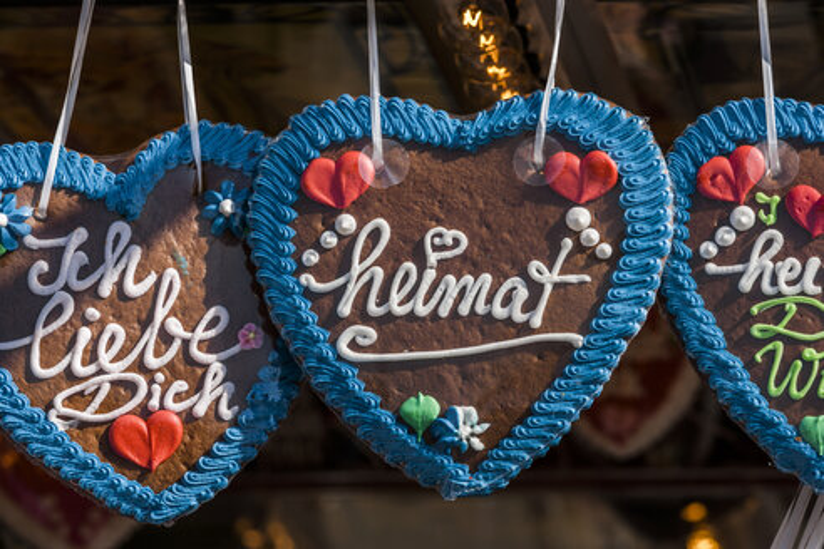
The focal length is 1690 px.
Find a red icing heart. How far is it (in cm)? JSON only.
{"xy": [146, 437], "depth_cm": 80.7}
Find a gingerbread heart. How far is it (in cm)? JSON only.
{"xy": [461, 278], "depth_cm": 81.0}
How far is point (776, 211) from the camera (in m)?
0.826
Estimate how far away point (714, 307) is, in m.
0.822
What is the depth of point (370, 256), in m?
0.809
